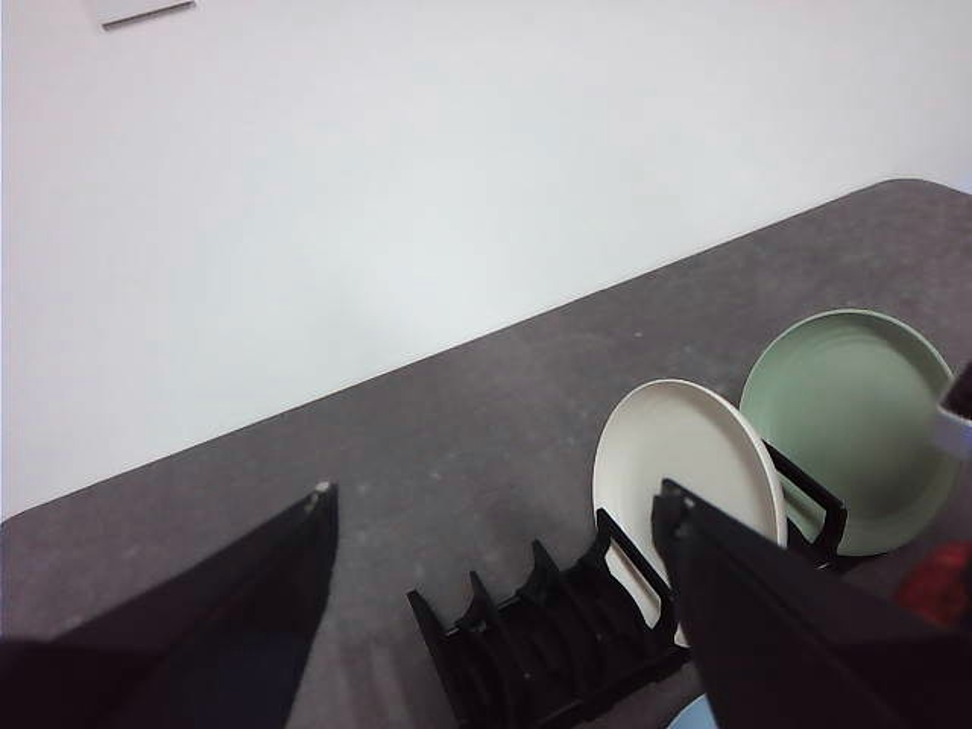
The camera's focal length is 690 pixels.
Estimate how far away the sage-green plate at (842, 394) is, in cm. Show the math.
Actual size ≈ 18.3 cm
Edge pixels: (799, 322), (933, 516)
Size in the image = √((933 − 799)² + (516 − 322)²) = 236 px
Distance = focal length × actual size ÷ size in the image = 690 × 18.3 ÷ 236 = 53.5 cm
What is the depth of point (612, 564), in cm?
59.4
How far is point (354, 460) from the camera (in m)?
0.80
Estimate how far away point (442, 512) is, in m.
0.71
